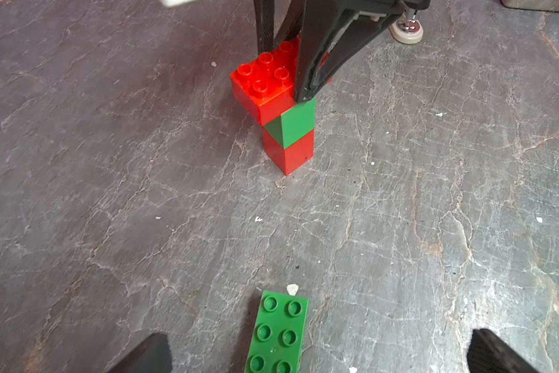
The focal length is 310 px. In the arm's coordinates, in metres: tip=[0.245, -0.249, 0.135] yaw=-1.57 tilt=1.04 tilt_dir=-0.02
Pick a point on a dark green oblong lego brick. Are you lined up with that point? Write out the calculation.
Dark green oblong lego brick: pixel (272, 355)
Spot straight below the gripper: (312, 365)
Offset right in the image ≈ -0.025 m
Offset up in the image ≈ 0.004 m
Image right, in the arm's axes = (cos(yaw), sin(yaw)) = (cos(-1.57), sin(-1.57)) = (0.001, -1.000)
Image up, in the arm's axes = (-sin(yaw), cos(yaw)) = (1.000, 0.001)
Move = offset right × image right + offset up × image up = -0.025 × (0.001, -1.000) + 0.004 × (1.000, 0.001) = (0.004, 0.025) m
Target = tip + move = (0.245, -0.249) + (0.004, 0.025) = (0.249, -0.224) m
Distance to move = √(0.004² + 0.025²) = 0.025 m
Lined up (within 0.02 m)? 0.025 ≥ 0.02, so no
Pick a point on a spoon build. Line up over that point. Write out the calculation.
Spoon build: pixel (290, 138)
Spot straight below the gripper: (312, 365)
Offset right in the image ≈ -0.019 m
Offset up in the image ≈ 0.139 m
Image right, in the arm's axes = (cos(yaw), sin(yaw)) = (cos(-1.57), sin(-1.57)) = (0.001, -1.000)
Image up, in the arm's axes = (-sin(yaw), cos(yaw)) = (1.000, 0.001)
Move = offset right × image right + offset up × image up = -0.019 × (0.001, -1.000) + 0.139 × (1.000, 0.001) = (0.139, 0.019) m
Target = tip + move = (0.245, -0.249) + (0.139, 0.019) = (0.384, -0.230) m
Distance to move = √(0.139² + 0.019²) = 0.140 m
Lined up before moving (within 0.02 m)? 0.140 ≥ 0.02, so no
